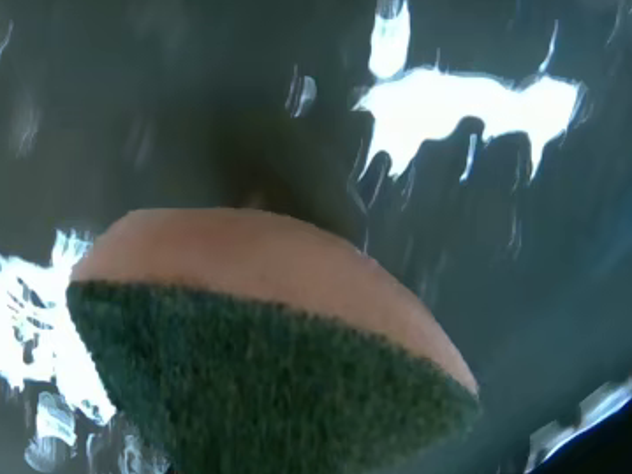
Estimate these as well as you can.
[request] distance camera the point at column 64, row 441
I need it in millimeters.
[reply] Approximately 124 mm.
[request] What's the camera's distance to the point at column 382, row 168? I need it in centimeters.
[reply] Around 10.4 cm.
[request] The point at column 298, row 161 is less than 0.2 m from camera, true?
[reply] yes
